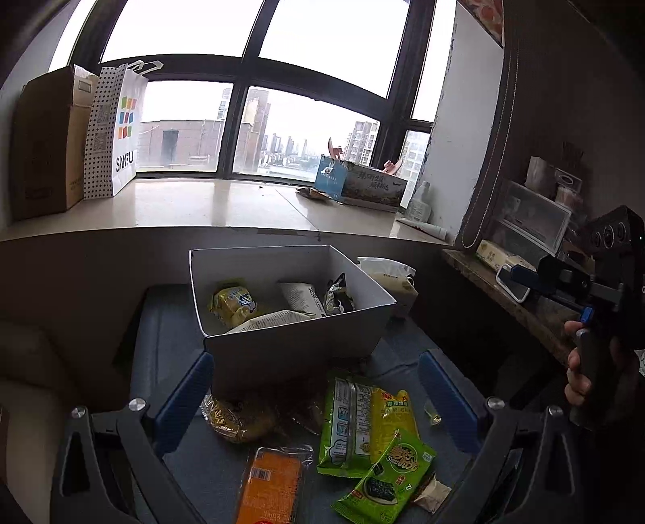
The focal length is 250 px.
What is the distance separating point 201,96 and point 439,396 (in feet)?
3.58

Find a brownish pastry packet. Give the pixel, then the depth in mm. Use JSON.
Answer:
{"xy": [238, 419], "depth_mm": 253}

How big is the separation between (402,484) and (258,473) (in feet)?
0.57

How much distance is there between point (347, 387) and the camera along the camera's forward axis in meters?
0.31

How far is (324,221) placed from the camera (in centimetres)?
64.7

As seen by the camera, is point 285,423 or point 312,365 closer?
point 285,423

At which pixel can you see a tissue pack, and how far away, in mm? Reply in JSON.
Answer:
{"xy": [391, 278], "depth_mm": 537}

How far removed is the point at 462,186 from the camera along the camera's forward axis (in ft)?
2.45

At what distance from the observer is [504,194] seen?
747mm

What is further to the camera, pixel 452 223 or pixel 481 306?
pixel 481 306

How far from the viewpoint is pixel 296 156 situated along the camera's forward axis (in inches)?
39.35

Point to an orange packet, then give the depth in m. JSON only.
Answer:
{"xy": [272, 484], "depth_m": 0.198}

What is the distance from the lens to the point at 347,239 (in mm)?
603

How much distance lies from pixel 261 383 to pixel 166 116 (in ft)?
3.27

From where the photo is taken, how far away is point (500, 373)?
104.1 cm

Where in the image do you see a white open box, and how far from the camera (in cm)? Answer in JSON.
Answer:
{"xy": [298, 347], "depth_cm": 31.4}

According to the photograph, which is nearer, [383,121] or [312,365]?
[312,365]

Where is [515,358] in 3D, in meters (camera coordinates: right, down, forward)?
(1.059, 0.422, 0.964)

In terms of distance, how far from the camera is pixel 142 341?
1.073 ft

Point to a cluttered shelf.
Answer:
(524,258)

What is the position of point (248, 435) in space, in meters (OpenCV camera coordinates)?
(-0.081, 0.182, 0.239)

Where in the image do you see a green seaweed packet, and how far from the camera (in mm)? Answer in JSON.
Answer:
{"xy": [389, 480], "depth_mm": 217}

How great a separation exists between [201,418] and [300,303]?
260 mm
